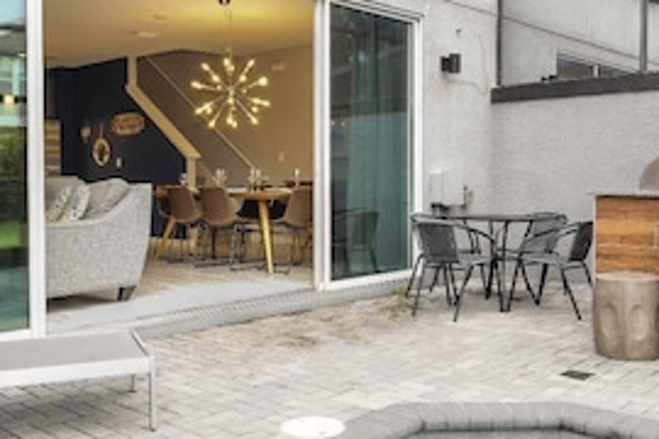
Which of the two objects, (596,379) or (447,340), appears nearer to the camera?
(596,379)

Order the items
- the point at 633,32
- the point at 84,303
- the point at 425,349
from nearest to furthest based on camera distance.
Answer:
the point at 425,349
the point at 84,303
the point at 633,32

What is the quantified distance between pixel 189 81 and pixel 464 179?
6.77 metres

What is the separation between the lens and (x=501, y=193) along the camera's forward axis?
29.0 feet

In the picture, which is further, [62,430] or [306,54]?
[306,54]

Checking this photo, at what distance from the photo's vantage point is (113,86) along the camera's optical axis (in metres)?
15.2

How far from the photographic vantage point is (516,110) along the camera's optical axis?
8759 millimetres

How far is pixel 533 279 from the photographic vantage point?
29.2ft

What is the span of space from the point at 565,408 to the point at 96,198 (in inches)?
193

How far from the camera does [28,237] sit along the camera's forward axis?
5.12 metres

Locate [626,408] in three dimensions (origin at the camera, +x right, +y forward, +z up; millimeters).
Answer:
(1347, 3969, -861)

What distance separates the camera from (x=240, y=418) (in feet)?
12.5

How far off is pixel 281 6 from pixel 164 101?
5062mm

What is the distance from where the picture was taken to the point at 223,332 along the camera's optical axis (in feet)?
20.0

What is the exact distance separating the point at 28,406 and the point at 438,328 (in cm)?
300

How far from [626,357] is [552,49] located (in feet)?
18.8

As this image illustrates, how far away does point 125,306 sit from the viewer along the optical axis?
21.7ft

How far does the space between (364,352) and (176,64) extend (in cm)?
981

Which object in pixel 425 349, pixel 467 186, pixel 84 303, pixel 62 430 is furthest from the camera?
pixel 467 186

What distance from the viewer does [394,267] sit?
8.11m

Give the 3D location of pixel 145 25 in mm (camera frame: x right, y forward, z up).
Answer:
(-2289, 11401, 2378)

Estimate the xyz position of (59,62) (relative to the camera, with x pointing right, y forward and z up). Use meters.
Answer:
(-4.43, 15.02, 2.55)

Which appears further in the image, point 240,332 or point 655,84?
point 655,84
